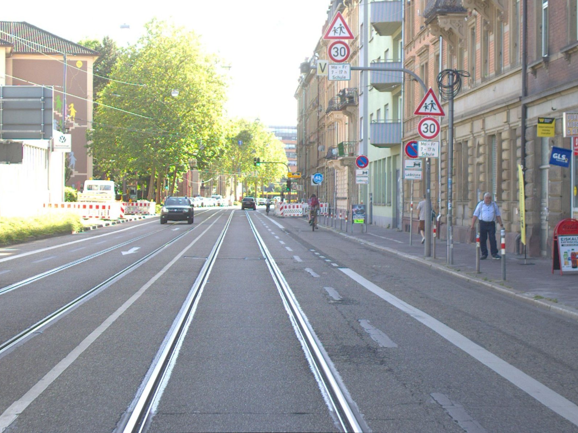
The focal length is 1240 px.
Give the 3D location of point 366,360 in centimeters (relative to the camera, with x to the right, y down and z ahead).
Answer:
(73, 136, 1174)

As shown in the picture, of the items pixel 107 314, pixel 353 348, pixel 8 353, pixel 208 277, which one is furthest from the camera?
pixel 208 277

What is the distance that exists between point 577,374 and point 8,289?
429 inches

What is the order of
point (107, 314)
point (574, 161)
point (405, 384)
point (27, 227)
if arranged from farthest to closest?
point (27, 227) > point (574, 161) > point (107, 314) > point (405, 384)

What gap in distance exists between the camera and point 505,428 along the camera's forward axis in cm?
846

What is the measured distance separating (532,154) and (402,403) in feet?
79.1

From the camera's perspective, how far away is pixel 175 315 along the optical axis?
1585 centimetres

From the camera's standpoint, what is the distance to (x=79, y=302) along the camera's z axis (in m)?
17.5

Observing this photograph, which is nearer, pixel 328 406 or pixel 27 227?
pixel 328 406

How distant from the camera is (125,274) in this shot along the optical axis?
23.9 metres

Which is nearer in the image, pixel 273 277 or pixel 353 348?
pixel 353 348

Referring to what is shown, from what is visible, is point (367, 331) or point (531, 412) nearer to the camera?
point (531, 412)

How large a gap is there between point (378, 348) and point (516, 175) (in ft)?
74.1

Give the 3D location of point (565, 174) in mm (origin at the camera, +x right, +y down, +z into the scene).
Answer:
(6517, -981, 29255)

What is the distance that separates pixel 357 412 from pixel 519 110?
26651mm

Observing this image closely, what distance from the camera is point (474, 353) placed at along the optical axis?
41.3 feet

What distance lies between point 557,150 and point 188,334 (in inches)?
757

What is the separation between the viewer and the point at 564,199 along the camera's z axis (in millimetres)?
29374

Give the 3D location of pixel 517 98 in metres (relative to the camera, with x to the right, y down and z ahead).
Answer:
(6.34, -3.25, 34.41)

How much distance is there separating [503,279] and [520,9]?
1331cm

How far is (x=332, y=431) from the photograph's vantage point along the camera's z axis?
816 centimetres

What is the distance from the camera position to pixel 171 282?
21.6 metres

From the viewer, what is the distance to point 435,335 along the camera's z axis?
14.1 meters
